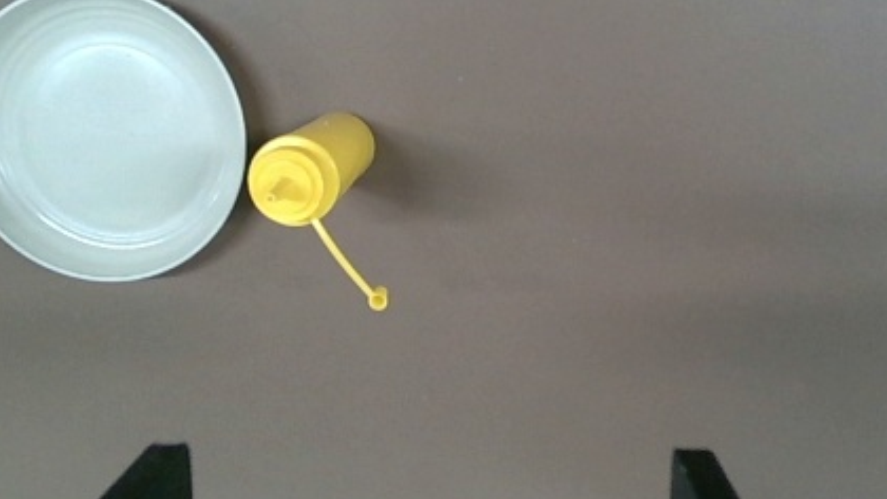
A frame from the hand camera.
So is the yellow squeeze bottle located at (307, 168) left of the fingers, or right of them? With the gripper as reference, the yellow squeeze bottle located at (307, 168) sits to the left.
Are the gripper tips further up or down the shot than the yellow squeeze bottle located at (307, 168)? In the shot, the gripper tips appear further down.
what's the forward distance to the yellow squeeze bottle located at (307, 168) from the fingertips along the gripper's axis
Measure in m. Moving straight along its axis, the tool tip reaches the level of the yellow squeeze bottle located at (307, 168) after 0.257 metres.
